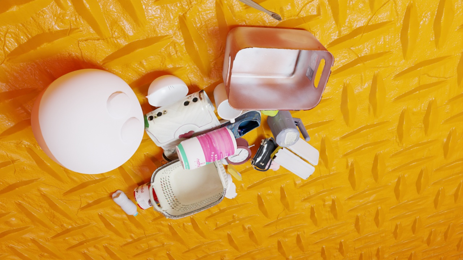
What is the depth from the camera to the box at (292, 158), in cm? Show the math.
Edge pixels: (276, 148), (314, 170)
Real span across the line of sight ≈ 15.7 cm
Span in pixels = √((314 - 276)² + (170 - 148)²) = 44 px
Focal length ≈ 330 px
Distance = focal length · real span / span in pixels = 330 · 15.7 / 44 = 117.8 cm
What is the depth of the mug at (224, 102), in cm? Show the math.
Edge pixels: (215, 87), (236, 118)
Real span across the line of sight ≈ 11.1 cm
Span in pixels = √((236 - 215)² + (118 - 87)²) = 37 px
Distance = focal length · real span / span in pixels = 330 · 11.1 / 37 = 99.0 cm
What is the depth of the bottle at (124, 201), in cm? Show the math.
Edge pixels: (114, 192), (136, 215)
Real span across the line of sight ≈ 11.9 cm
Span in pixels = √((136 - 114)² + (215 - 192)²) = 32 px
Distance = focal length · real span / span in pixels = 330 · 11.9 / 32 = 122.7 cm
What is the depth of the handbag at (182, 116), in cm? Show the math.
Edge pixels: (147, 134), (213, 104)
Real span across the line of sight ≈ 21.2 cm
Span in pixels = √((213 - 147)² + (134 - 104)²) = 72 px
Distance = focal length · real span / span in pixels = 330 · 21.2 / 72 = 97.2 cm
